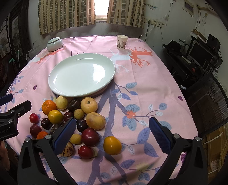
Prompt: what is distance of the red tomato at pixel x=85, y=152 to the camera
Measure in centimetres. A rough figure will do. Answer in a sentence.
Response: The red tomato at pixel x=85, y=152 has a depth from the camera of 14 centimetres.

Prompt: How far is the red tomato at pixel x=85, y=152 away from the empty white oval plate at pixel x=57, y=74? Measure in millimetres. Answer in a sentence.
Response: The distance from the red tomato at pixel x=85, y=152 to the empty white oval plate at pixel x=57, y=74 is 307 millimetres.

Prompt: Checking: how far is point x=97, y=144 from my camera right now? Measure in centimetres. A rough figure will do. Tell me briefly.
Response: From the lens, point x=97, y=144 is about 17 centimetres away.

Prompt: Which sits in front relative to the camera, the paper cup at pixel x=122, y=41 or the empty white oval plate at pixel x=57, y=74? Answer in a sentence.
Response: Comparing the paper cup at pixel x=122, y=41 with the empty white oval plate at pixel x=57, y=74, the nearer to the camera is the empty white oval plate.

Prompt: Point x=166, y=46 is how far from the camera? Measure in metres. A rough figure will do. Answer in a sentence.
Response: Seen from the camera, point x=166, y=46 lies at a depth of 0.98 metres.

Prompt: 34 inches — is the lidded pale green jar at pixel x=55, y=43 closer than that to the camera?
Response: Yep

